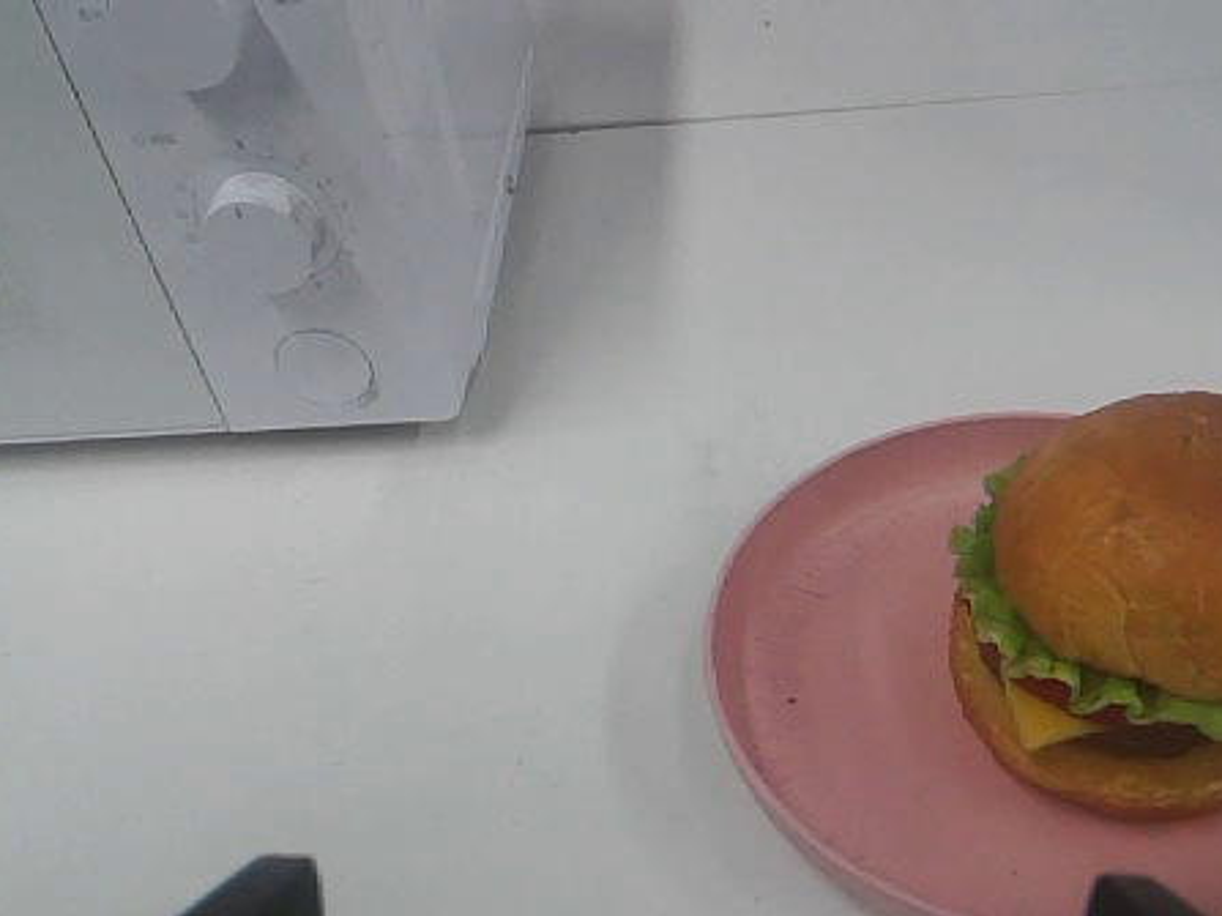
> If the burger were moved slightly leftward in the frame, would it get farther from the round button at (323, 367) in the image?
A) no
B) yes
A
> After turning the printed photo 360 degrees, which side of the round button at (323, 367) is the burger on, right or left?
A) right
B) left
A
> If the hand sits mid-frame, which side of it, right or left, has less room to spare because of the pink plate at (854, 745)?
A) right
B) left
A
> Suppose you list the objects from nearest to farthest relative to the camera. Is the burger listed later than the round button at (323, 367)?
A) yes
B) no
B
